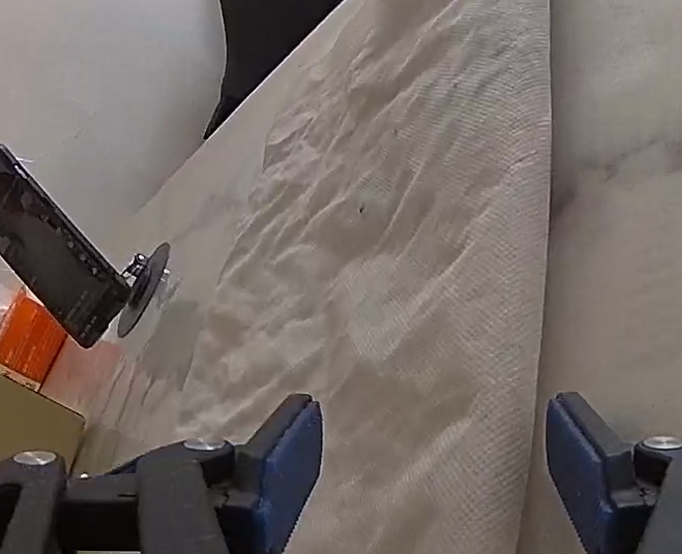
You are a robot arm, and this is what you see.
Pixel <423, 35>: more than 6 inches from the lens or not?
yes

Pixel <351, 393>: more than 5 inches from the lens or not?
yes

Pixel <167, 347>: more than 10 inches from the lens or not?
yes

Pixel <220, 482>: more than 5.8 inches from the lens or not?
no

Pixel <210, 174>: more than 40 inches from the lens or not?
no

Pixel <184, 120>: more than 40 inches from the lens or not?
yes

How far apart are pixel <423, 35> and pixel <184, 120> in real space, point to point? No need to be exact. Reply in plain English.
It comes to 44 inches.

